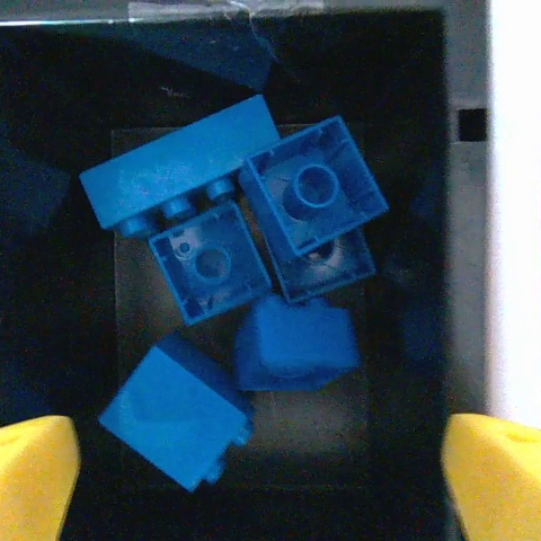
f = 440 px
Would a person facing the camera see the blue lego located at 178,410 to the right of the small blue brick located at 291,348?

yes

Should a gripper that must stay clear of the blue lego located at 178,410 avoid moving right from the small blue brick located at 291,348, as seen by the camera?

no

